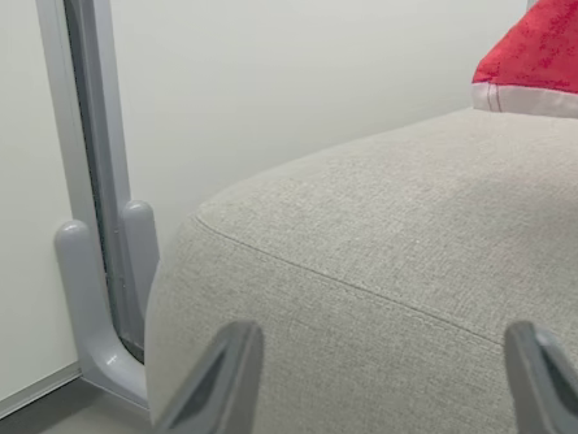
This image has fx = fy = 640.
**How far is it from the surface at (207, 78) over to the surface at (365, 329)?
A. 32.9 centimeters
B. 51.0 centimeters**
B. 51.0 centimeters

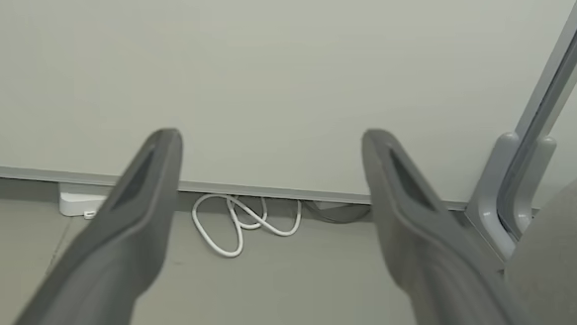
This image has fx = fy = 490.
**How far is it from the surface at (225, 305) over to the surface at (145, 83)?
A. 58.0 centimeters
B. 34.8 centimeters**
B. 34.8 centimeters

